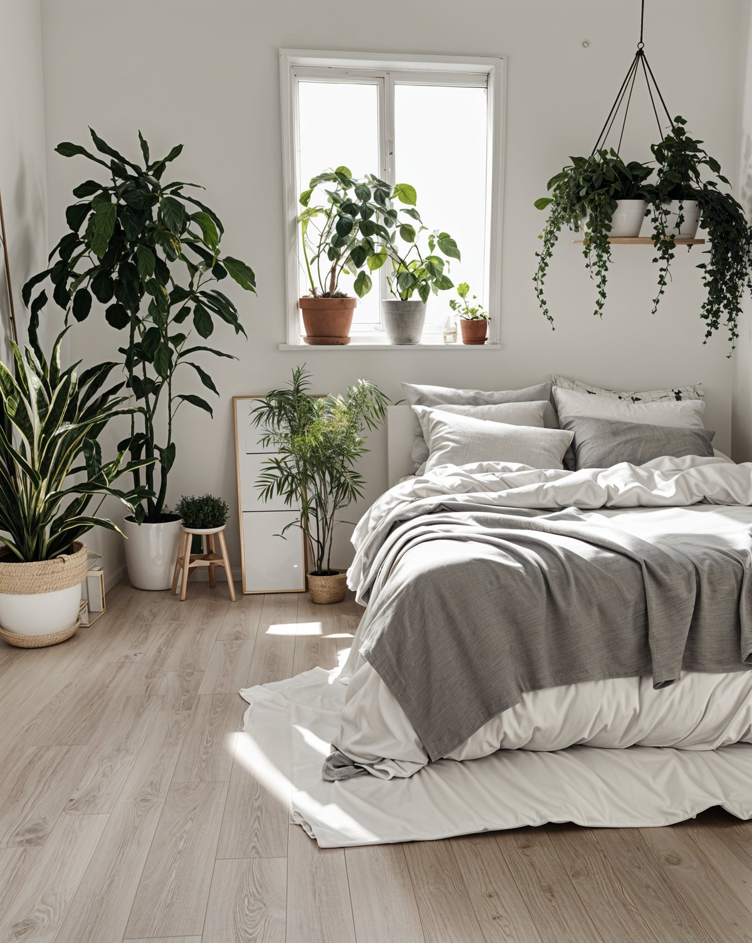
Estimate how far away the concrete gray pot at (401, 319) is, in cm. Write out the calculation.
Endpoints: (404, 300), (404, 345)
Real size: about 22.7 cm
Apparent size = 345 - 300 = 45 px
Focal length: about 820 px
Distance = focal length * real size / apparent size = 820 * 22.7 / 45 = 413.6 cm
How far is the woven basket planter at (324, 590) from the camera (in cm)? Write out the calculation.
Endpoints: (308, 587), (347, 587)
Real size: about 18.1 cm
Apparent size = 347 - 308 = 39 px
Distance = focal length * real size / apparent size = 820 * 18.1 / 39 = 380.6 cm
